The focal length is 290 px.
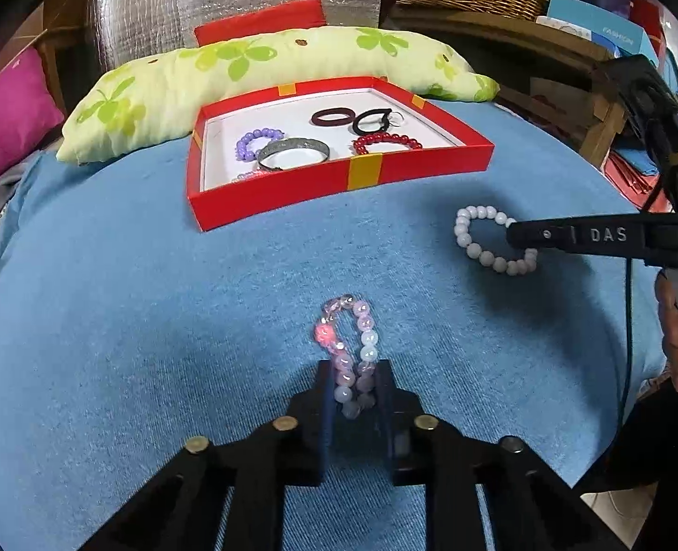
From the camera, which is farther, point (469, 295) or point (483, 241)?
point (483, 241)

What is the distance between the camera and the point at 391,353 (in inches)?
5.06

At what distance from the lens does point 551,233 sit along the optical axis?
0.138m

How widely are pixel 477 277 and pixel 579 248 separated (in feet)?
0.219

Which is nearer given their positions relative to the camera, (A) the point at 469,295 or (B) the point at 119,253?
(A) the point at 469,295

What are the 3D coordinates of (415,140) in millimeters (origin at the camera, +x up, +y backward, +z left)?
(134, -252, -73)

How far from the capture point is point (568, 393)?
0.361ft

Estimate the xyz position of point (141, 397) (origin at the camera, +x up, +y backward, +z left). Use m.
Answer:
(-0.059, -0.110, 0.101)

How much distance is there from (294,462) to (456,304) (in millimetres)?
115

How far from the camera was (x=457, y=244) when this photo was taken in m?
0.174

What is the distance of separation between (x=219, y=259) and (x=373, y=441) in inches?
5.33

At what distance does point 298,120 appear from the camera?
0.305 meters

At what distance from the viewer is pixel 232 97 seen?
33.2cm

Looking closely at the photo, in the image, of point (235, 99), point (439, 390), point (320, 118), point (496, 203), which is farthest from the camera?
point (235, 99)

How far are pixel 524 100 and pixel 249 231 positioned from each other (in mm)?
914

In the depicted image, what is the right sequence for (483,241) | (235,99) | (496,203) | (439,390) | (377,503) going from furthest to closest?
(235,99)
(496,203)
(483,241)
(439,390)
(377,503)

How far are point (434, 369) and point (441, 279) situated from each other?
2.13 inches

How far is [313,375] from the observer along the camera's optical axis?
122 mm

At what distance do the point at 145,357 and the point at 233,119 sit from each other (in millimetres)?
330

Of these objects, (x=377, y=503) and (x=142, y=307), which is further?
(x=142, y=307)

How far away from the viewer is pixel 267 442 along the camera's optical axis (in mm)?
68

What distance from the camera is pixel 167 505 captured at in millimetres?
43

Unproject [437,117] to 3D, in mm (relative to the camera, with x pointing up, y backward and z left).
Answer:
(188, -284, -112)
